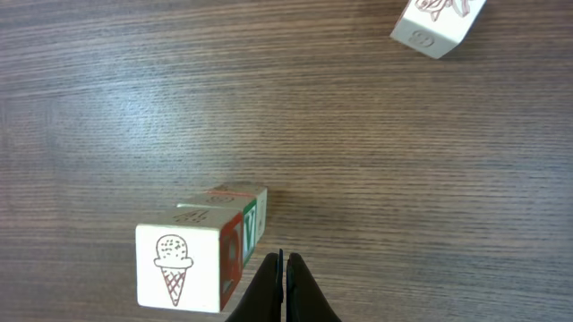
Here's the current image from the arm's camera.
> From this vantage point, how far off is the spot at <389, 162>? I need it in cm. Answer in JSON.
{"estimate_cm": 17}
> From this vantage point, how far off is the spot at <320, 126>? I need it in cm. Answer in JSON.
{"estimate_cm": 18}
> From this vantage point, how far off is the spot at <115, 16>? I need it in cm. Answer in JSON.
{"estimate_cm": 19}
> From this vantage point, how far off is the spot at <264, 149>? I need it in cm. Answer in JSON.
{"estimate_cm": 18}
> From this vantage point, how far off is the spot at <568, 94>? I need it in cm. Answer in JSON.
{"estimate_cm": 16}
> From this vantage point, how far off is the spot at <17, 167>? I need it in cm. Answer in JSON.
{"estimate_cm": 21}
